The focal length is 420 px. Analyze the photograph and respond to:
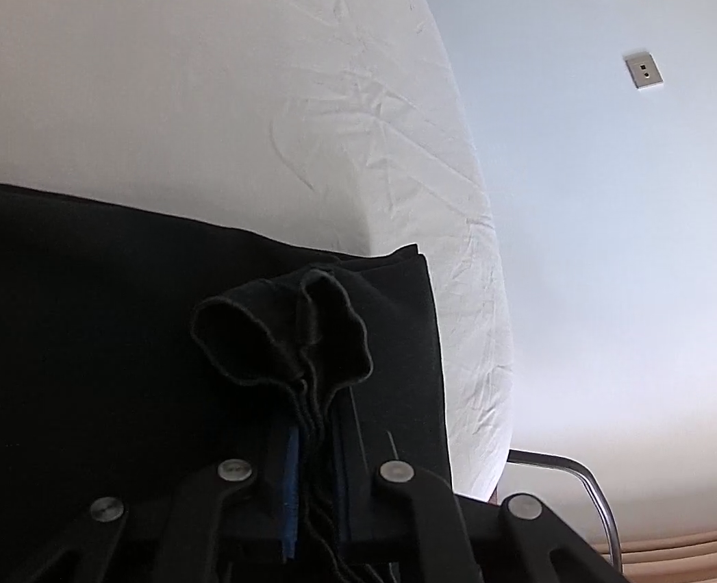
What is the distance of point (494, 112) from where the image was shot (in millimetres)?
1258

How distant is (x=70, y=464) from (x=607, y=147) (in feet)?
4.732

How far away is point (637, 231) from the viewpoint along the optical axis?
115.4 centimetres

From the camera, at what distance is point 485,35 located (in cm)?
119.3

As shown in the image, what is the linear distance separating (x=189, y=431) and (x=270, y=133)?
0.125 m

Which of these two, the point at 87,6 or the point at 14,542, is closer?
the point at 14,542

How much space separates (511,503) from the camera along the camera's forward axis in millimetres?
68

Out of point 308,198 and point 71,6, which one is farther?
point 308,198

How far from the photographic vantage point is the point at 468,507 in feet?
0.235

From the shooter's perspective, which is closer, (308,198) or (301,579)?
(301,579)

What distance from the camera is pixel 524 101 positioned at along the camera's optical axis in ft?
3.924

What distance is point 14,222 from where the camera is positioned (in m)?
0.079

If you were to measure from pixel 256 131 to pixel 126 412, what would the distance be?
4.76 inches

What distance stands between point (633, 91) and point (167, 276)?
1445mm

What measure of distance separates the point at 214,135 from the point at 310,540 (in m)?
0.142

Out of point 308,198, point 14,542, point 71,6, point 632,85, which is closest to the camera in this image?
point 14,542

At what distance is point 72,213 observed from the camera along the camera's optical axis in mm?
94

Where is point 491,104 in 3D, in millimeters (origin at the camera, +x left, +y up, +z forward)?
(-454, 608, 1253)

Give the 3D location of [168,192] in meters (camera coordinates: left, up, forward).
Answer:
(0.063, 0.033, 0.127)

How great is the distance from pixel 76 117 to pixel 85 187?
2.3cm

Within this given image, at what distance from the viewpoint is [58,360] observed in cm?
8.7

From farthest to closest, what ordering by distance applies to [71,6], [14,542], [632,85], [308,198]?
[632,85] > [308,198] > [71,6] > [14,542]

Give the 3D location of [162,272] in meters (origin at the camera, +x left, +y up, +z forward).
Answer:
(0.057, 0.005, 0.115)
